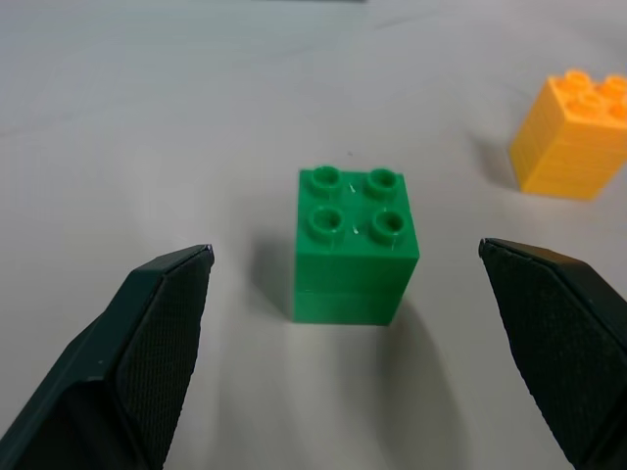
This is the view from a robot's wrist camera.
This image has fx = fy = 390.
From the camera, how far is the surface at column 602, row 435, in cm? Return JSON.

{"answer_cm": 6.0}

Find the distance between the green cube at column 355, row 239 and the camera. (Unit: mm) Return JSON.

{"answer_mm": 102}

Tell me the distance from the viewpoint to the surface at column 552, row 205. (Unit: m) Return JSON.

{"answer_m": 0.168}

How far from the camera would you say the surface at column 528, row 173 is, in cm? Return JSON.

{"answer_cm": 16.2}

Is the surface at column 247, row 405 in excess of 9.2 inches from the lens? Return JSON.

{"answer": false}

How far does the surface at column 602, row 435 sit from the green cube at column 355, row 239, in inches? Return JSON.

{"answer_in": 2.5}

